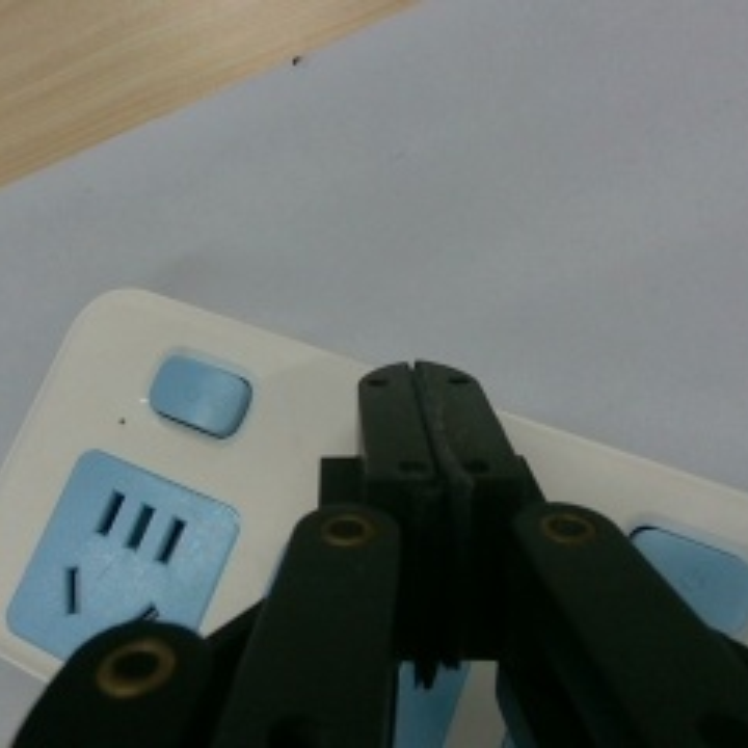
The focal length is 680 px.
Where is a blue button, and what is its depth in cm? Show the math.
Location: (201, 397)
Edge pixels: (186, 425), (215, 367)
Apparent size = √((215 − 186)² + (425 − 367)²) = 65 px
Real size ≈ 1.1 cm
Depth = focal length × real size ÷ apparent size = 680 × 1.1 ÷ 65 = 11.5 cm
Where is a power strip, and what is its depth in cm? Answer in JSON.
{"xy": [154, 490], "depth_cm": 11.7}
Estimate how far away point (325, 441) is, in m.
0.114
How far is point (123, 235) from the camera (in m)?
0.170
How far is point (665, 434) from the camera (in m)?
0.135
